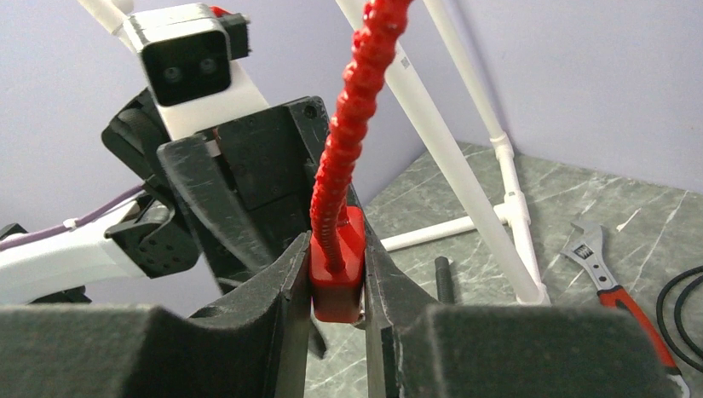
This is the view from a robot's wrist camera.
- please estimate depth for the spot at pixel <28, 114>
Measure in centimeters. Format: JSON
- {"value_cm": 62.2}
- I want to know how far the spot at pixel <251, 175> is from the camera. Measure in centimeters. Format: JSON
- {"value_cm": 20.3}
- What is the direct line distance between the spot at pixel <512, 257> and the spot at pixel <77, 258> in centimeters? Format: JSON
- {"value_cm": 43.4}
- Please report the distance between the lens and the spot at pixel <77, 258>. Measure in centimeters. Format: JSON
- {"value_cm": 32.6}
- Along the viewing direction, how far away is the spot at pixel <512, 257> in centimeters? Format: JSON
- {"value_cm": 41.7}
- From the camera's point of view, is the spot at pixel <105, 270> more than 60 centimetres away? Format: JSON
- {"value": false}
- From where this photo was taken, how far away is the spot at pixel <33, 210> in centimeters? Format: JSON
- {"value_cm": 66.4}
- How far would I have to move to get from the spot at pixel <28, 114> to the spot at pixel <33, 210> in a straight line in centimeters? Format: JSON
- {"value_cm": 17.0}
